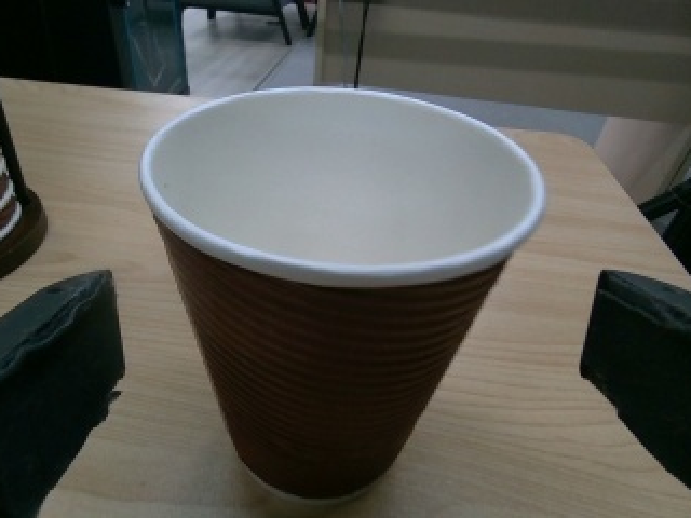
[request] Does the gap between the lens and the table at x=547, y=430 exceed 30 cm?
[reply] No.
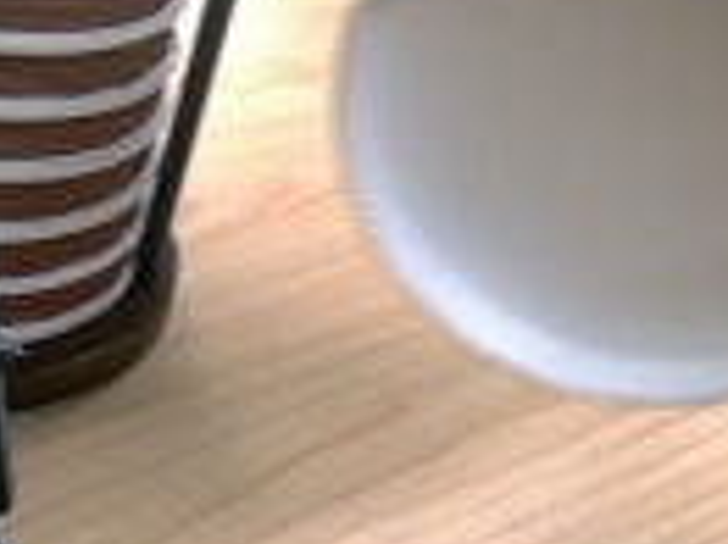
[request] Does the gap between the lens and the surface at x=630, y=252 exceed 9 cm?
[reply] Yes.
